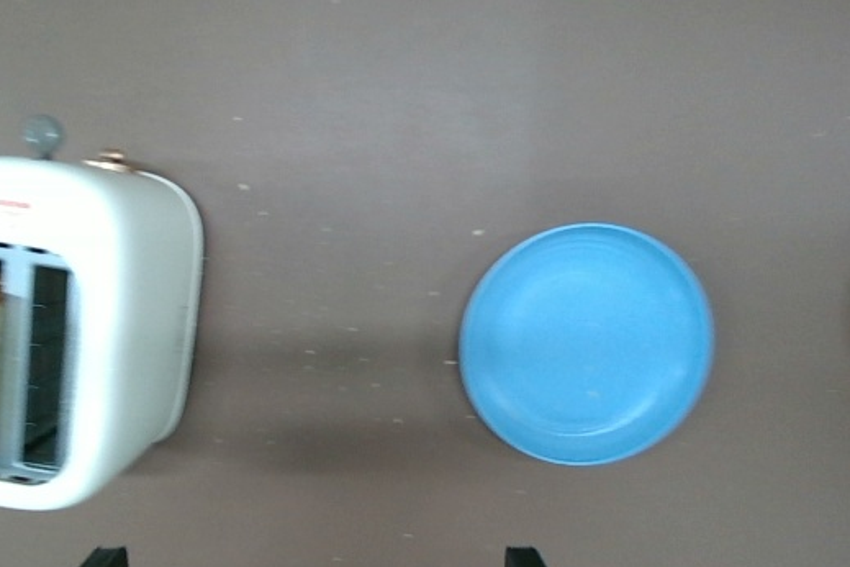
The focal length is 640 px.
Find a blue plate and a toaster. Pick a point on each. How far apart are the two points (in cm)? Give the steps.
Blue plate: at (588, 333), depth ≈ 52.4 cm
Toaster: at (89, 246), depth ≈ 37.5 cm
Offset across the image ≈ 35.4 cm
Depth offset = 52.4 - 37.5 = 14.9 cm
Distance = √(offset across the image² + depth offset²) = √(35.4² + 14.9²) = 38.4 cm
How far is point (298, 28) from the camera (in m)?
0.506
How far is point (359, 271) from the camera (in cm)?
53.2
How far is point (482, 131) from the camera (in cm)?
51.2
